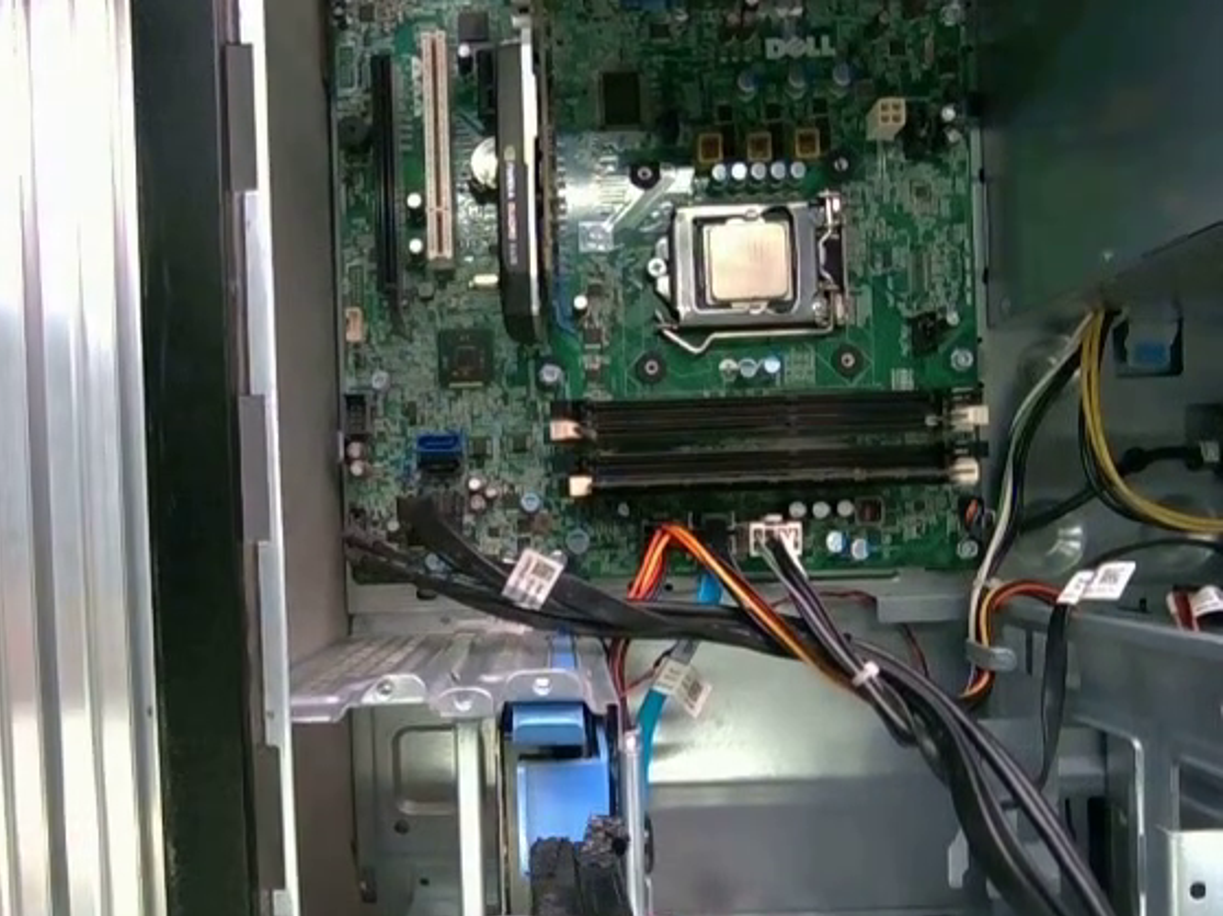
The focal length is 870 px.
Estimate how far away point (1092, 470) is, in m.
0.304
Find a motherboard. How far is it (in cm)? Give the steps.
Location: (656, 239)
Edges: (341, 291), (975, 281)
Size in the image = sqrt((975 - 341)^2 + (291 - 281)^2) = 634 px
Physical size: about 24.3 cm
Depth = focal length * physical size / size in the image = 870 * 24.3 / 634 = 33.3 cm
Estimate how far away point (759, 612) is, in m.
0.281
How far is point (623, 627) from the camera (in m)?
0.278
